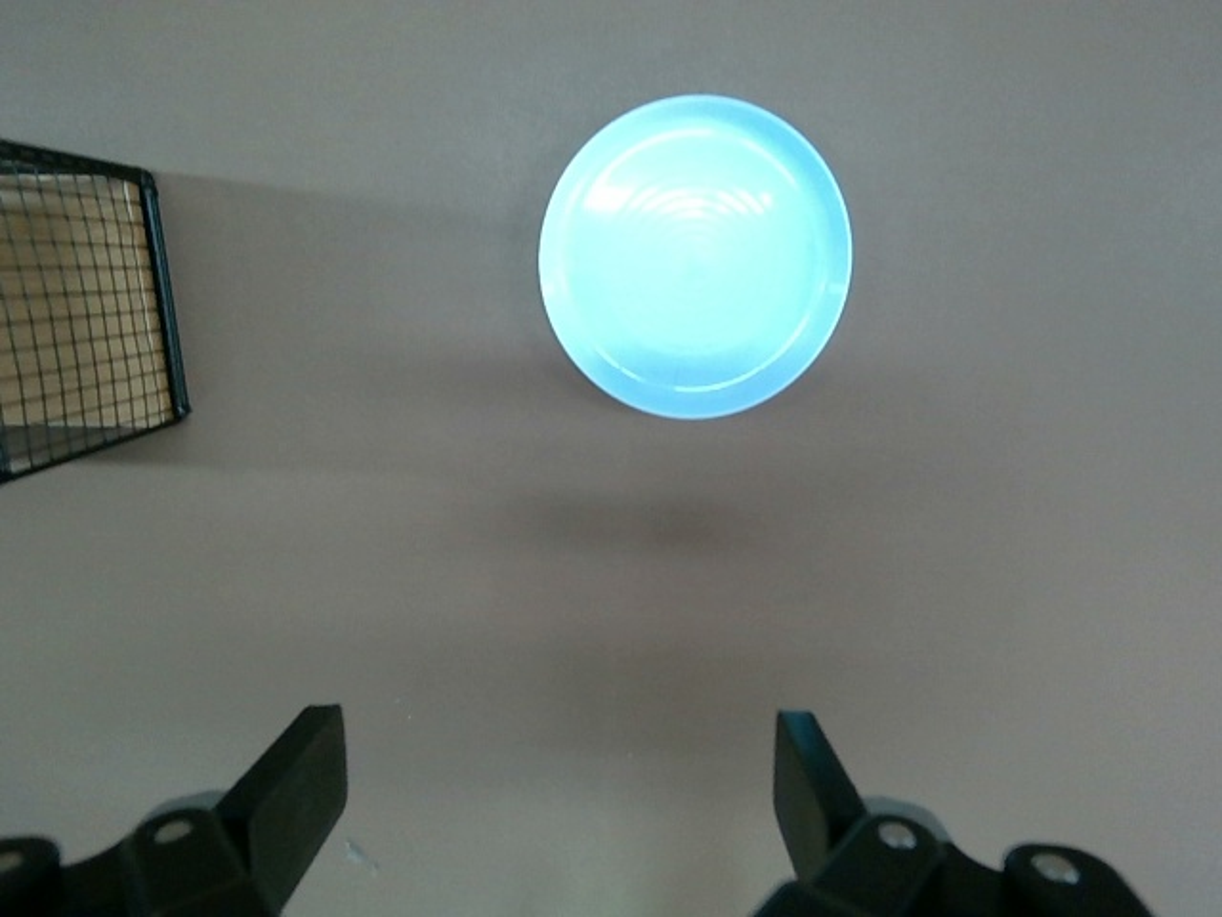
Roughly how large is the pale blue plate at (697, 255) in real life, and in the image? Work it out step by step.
Actual size ≈ 18.6 cm
Edge pixels: (695, 96), (695, 419)
Size in pixels = 419 - 96 = 323 px
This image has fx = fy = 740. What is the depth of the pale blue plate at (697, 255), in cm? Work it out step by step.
Depth = focal length · actual size / size in pixels = 740 · 18.6 / 323 = 42.6 cm
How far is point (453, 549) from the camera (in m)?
0.51
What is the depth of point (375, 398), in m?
0.48
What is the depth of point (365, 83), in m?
0.43
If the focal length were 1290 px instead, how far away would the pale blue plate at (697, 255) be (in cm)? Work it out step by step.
Depth = focal length · actual size / size in pixels = 1290 · 18.6 / 323 = 74.3 cm
